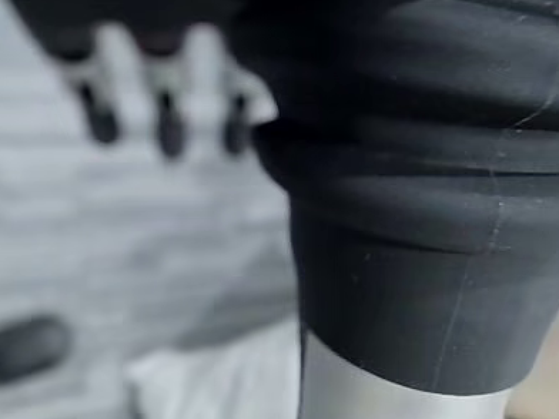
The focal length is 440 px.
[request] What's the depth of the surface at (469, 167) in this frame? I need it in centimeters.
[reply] around 7.8 centimeters
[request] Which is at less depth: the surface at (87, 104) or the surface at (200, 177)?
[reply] the surface at (87, 104)
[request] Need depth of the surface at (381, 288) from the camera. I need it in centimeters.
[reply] around 8.7 centimeters
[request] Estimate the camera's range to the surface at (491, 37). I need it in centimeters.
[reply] around 6.9 centimeters
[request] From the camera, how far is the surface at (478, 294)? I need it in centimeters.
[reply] around 8.5 centimeters
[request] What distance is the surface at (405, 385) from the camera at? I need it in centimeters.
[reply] around 9.3 centimeters
